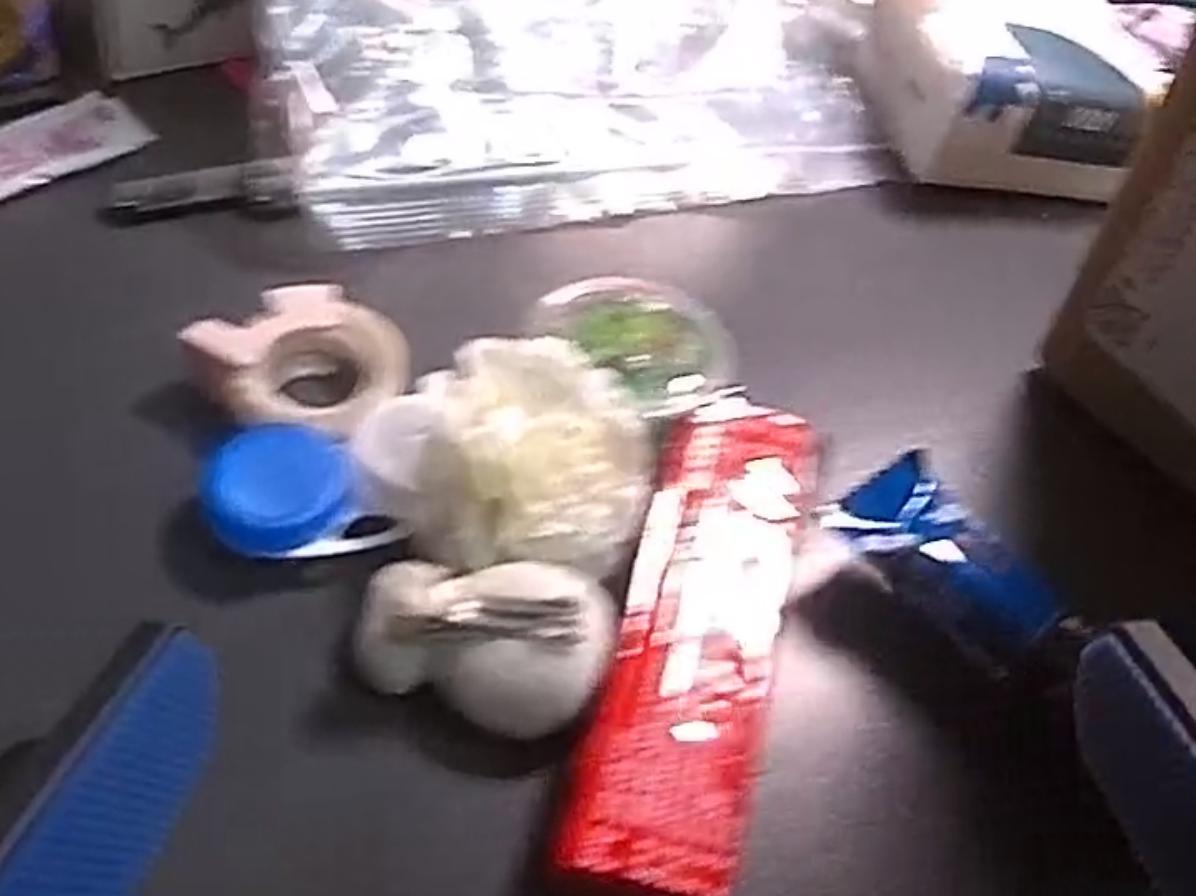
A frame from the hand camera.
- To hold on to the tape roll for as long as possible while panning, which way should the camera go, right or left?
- left
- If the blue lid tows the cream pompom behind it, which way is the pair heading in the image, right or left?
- left
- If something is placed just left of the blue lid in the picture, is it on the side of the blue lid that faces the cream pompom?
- no
